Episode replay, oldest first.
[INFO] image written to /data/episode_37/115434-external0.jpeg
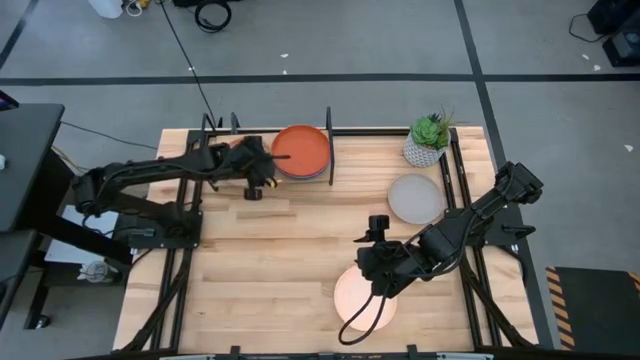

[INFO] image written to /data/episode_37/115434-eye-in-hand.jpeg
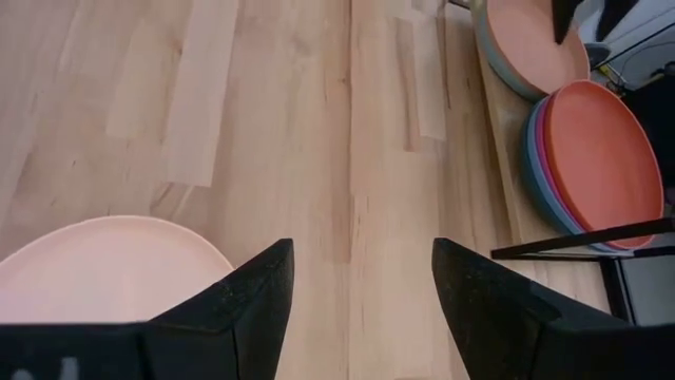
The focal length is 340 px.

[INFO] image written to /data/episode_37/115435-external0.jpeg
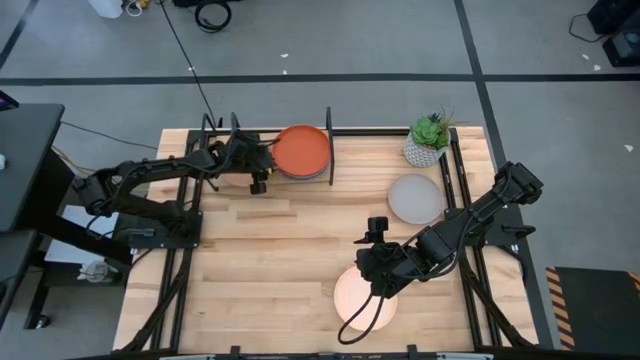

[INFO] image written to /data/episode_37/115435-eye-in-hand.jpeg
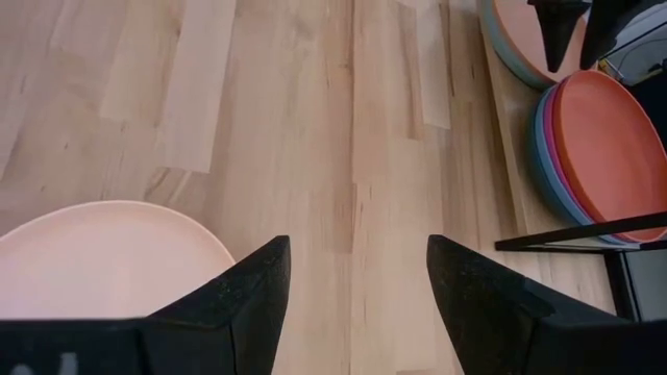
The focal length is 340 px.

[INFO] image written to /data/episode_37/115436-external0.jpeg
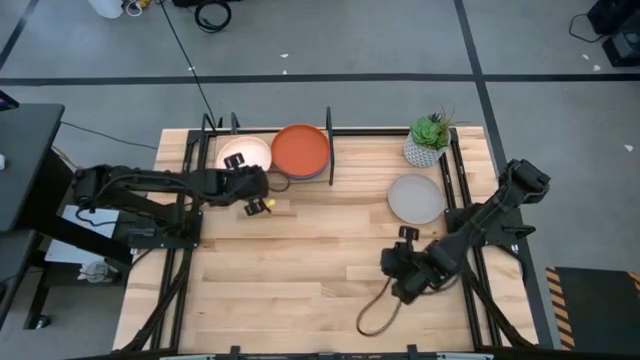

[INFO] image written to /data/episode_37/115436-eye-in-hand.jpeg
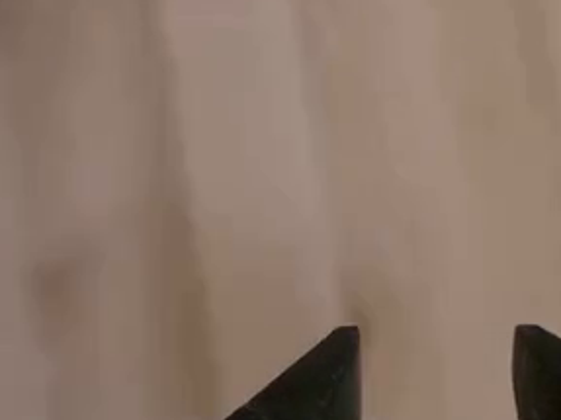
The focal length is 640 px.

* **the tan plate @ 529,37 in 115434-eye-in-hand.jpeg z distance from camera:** 48.5 cm.
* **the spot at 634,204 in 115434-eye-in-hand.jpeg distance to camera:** 40.8 cm.
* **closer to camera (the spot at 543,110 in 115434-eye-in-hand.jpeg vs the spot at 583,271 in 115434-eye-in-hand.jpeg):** The spot at 543,110 in 115434-eye-in-hand.jpeg.
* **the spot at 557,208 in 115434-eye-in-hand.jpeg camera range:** 35.5 cm.
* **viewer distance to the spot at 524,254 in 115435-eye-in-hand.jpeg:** 41.3 cm.
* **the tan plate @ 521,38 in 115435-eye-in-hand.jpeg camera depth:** 41.4 cm.
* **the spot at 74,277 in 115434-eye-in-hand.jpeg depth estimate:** 25.2 cm.
